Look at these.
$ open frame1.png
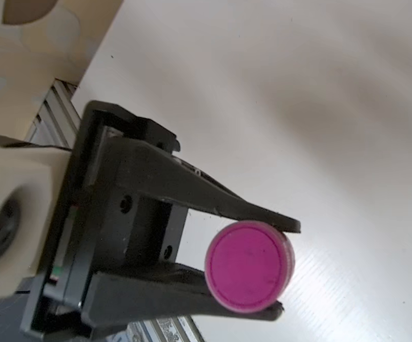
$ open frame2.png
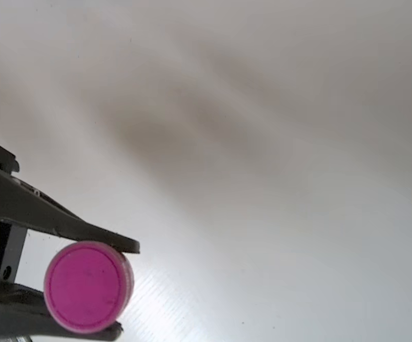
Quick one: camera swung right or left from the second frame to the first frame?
left

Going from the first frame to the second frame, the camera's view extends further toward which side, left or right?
right

